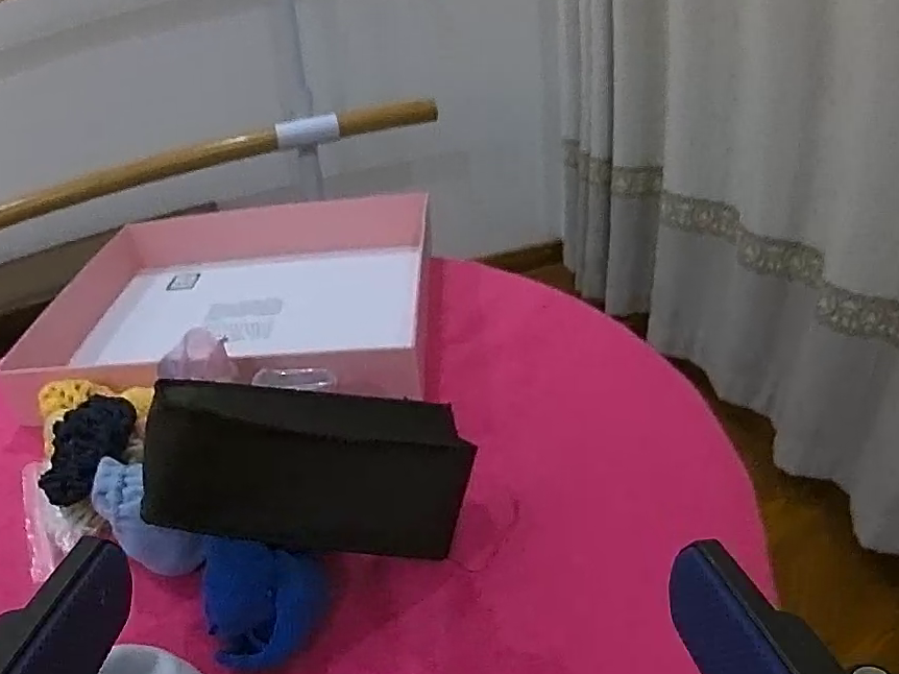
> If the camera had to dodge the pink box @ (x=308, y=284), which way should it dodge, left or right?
right
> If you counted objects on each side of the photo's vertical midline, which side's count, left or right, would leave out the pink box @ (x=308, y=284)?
right
